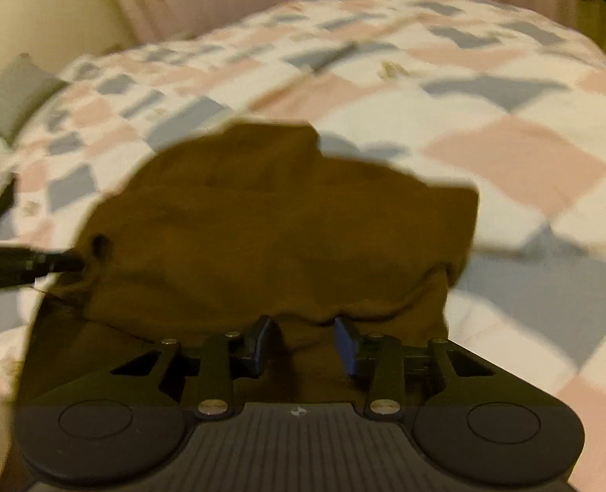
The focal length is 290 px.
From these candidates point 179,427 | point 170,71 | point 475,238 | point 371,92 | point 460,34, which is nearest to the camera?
point 179,427

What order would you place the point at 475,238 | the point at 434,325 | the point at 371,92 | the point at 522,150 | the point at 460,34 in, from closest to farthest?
1. the point at 434,325
2. the point at 475,238
3. the point at 522,150
4. the point at 371,92
5. the point at 460,34

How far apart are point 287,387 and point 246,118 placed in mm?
326

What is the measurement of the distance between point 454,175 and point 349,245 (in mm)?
127

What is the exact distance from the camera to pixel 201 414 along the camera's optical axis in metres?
0.054

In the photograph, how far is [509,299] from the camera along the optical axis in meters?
0.143

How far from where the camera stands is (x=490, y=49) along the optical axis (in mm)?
341

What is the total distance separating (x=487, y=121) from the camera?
0.237 m

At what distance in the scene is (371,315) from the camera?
14.1 cm

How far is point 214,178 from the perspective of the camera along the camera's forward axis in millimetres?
252

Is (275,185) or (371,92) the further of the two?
(371,92)

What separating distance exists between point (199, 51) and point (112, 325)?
0.805 meters

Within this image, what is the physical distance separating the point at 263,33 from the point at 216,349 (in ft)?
2.570

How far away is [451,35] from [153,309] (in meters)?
0.643

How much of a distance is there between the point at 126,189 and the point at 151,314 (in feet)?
0.557

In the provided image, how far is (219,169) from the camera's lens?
10.56 inches

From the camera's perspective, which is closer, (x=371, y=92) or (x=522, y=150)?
(x=522, y=150)

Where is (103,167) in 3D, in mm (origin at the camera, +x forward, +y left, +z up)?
(423, 362, 148)

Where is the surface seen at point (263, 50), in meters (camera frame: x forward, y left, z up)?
(0.500, 0.081, 0.407)

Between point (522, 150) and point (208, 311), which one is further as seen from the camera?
point (522, 150)

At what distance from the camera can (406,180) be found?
19.7cm

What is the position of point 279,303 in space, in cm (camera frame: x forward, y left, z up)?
(16.1, 1.3, -3.2)

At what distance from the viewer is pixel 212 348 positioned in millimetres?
86
